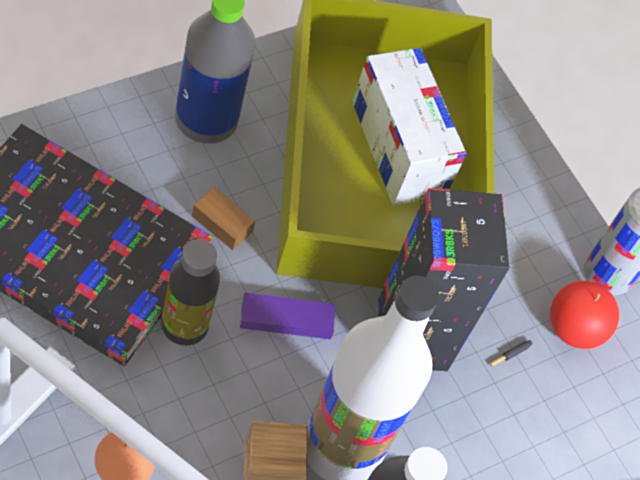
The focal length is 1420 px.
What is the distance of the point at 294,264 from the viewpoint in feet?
4.49

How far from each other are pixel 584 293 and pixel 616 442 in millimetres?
146

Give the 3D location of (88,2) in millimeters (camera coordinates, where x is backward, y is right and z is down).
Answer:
(-2606, -425, -436)

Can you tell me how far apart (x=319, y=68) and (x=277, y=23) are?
3.818ft

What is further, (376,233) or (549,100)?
(549,100)

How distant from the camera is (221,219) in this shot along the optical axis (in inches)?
54.40

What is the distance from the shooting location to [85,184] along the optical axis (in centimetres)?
137.0

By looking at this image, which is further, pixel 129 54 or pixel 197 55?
pixel 129 54

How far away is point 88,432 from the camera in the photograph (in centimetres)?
127.2

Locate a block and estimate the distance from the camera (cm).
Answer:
[275, 451], 124.1 cm

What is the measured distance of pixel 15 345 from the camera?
3.574 feet

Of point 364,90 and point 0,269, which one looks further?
point 364,90

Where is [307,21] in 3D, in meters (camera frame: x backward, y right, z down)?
(-1.457, -0.013, -0.224)

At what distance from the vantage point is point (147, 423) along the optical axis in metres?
1.29

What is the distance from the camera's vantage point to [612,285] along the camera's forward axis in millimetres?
1422

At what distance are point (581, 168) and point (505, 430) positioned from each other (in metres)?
1.34

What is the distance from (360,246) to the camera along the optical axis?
4.374 ft

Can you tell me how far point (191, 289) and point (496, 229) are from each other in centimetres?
27.0
